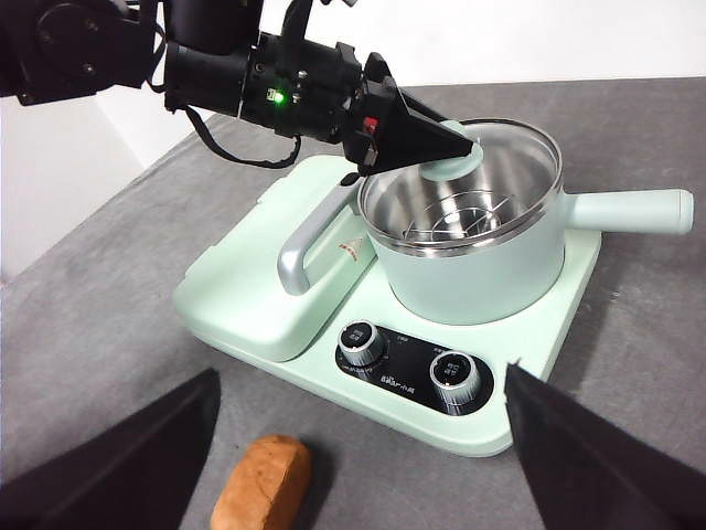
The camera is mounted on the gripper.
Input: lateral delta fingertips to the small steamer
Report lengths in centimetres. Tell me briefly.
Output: Maybe 8.0 centimetres to the right.
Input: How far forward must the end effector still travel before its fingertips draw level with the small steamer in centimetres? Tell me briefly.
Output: Something like 22.4 centimetres.
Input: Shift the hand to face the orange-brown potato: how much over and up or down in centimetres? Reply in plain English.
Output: Needs 7.3 centimetres to the left and 20.8 centimetres down to point at the orange-brown potato.
